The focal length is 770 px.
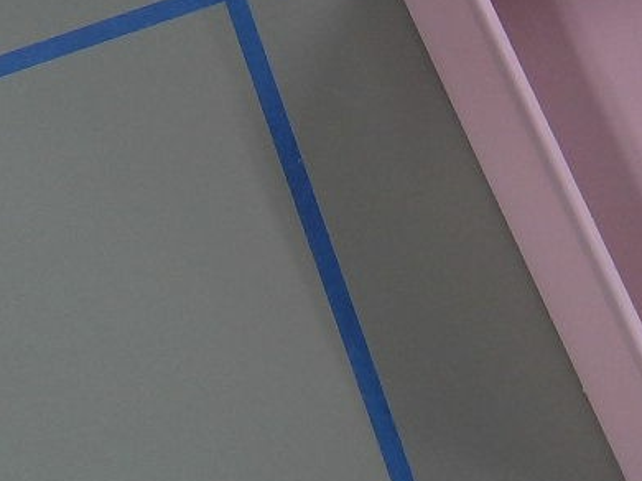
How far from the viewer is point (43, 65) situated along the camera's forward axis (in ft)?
1.155

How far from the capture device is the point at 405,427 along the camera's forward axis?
352mm

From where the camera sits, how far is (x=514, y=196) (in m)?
0.326

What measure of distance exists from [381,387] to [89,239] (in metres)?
0.150

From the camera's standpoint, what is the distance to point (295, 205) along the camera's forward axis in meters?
0.355

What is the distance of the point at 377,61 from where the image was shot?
36.2cm

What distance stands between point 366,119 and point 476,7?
0.339 feet

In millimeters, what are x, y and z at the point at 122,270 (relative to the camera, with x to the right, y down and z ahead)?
(-92, 14, 348)

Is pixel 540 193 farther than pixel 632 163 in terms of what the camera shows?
No

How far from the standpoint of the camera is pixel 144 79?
1.164ft

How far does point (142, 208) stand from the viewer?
1.151ft

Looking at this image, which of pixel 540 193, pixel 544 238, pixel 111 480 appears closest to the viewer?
pixel 540 193

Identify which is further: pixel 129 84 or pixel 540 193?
pixel 129 84

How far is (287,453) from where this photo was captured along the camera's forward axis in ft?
1.140

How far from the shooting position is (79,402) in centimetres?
34.3

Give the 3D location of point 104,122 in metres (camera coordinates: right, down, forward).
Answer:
(-0.101, -0.055, 0.352)

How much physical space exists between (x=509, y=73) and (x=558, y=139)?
4.36 inches

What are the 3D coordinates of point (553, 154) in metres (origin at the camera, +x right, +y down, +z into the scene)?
(0.076, -0.029, 0.260)

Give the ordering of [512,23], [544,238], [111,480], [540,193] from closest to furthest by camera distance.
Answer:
[540,193] → [544,238] → [111,480] → [512,23]

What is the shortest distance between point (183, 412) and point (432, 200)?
0.150 meters

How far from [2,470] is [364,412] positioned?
0.167m

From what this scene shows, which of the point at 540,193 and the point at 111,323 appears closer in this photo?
the point at 540,193

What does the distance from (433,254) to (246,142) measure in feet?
0.332
